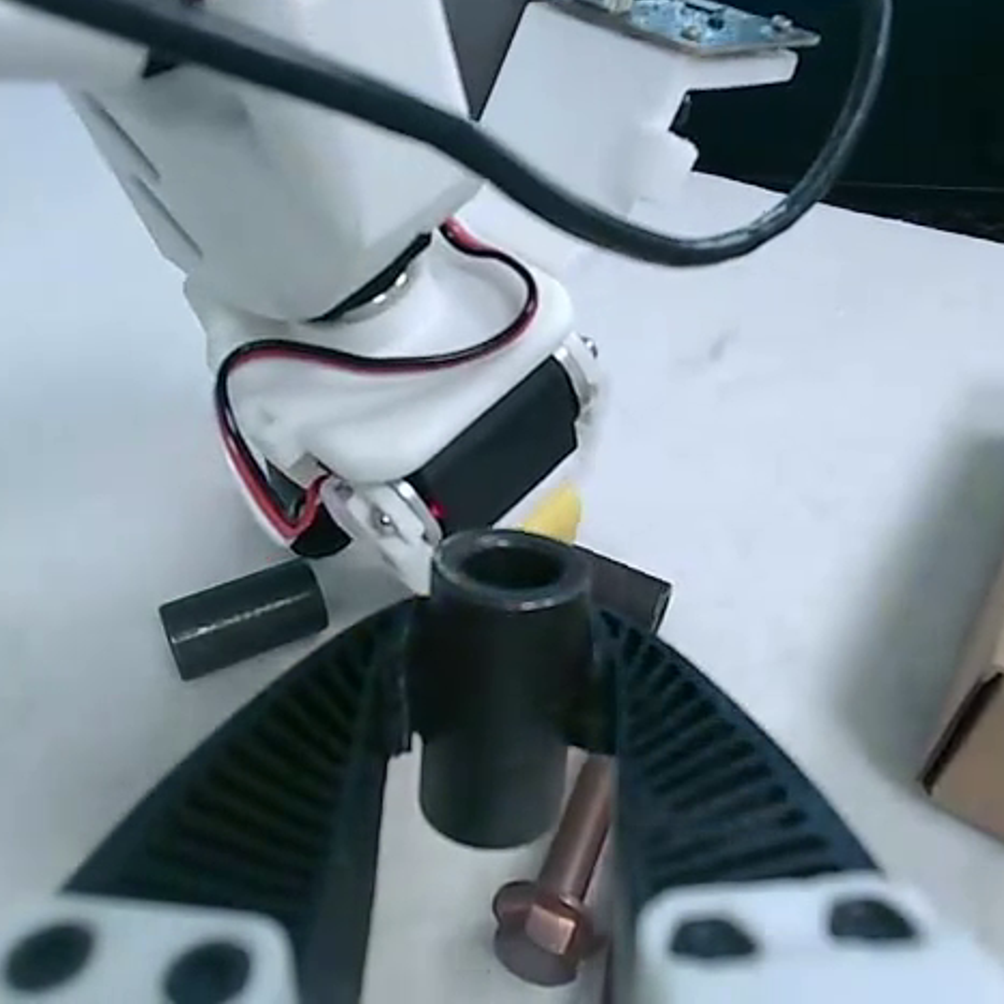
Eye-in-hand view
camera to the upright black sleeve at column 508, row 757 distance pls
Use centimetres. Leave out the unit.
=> 11.1
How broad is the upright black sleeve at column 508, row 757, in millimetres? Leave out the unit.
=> 22
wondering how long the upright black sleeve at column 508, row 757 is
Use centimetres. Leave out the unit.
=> 3.9
